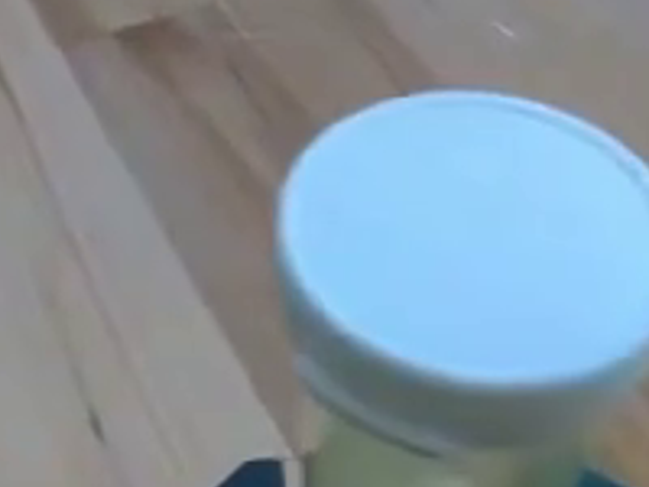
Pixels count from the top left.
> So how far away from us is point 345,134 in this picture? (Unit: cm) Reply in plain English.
It's roughly 7.4 cm from the lens.
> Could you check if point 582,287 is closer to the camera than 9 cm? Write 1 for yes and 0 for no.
1
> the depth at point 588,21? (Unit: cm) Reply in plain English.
I'd estimate 18.9 cm.
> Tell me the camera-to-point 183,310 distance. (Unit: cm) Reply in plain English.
Estimated at 14.3 cm.
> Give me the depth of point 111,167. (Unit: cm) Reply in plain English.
Estimated at 16.1 cm.
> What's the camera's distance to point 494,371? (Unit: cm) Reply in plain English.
It's 6.1 cm away.
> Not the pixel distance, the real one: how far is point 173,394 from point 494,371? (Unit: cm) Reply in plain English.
About 7.9 cm, straight-line.
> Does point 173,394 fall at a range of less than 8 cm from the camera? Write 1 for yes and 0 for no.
0
